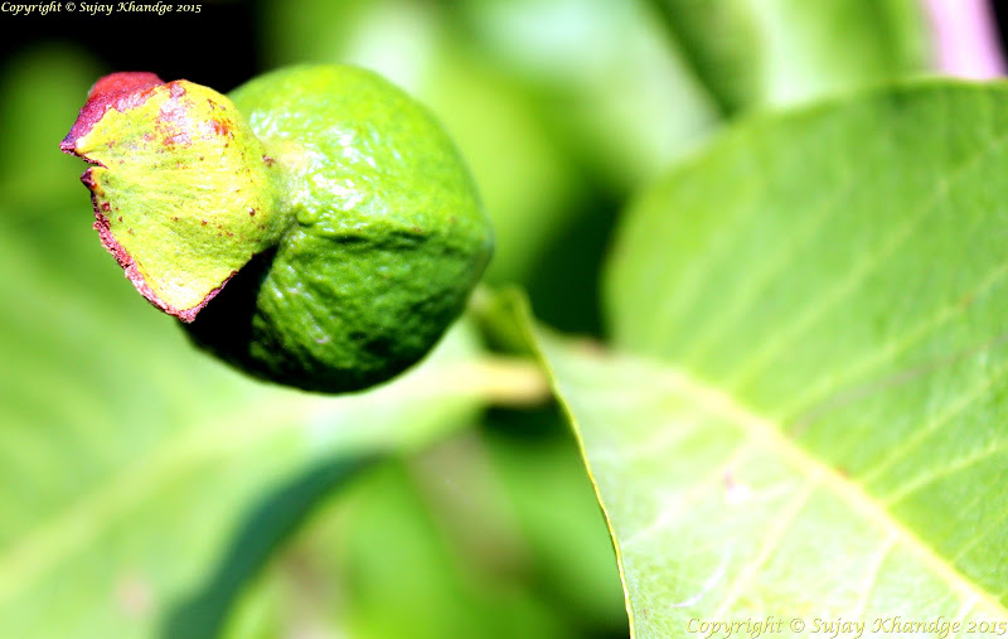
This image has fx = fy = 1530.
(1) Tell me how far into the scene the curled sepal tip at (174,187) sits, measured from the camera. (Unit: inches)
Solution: 3.5 inches
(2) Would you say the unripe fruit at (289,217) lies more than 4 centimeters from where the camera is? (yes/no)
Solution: yes
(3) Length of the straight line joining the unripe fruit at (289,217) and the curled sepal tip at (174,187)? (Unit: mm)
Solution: 8 millimeters
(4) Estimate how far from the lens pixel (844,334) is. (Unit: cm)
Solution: 11.2 centimeters
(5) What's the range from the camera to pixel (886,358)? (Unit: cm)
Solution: 10.8 centimeters
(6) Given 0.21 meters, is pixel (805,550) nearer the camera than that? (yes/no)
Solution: yes
